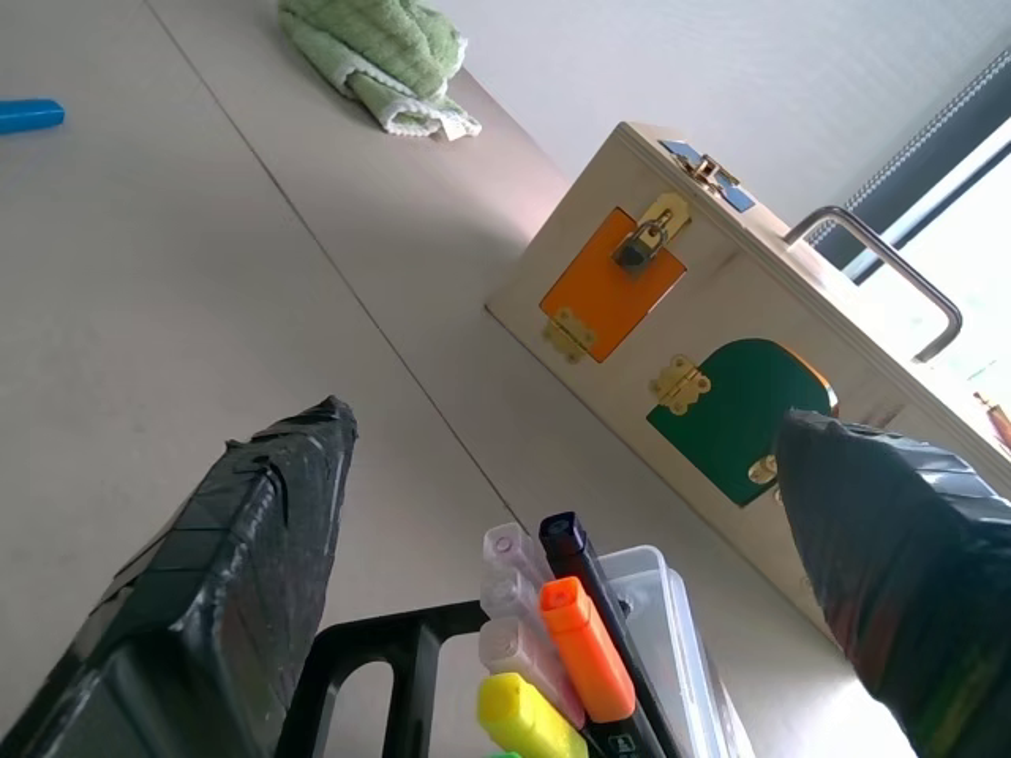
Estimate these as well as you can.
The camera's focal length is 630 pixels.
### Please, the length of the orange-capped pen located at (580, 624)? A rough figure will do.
It measures roughly 3 cm.

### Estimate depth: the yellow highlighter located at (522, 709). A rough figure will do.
It's 10 cm away.

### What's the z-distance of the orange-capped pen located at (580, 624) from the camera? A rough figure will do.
About 10 cm from the camera.

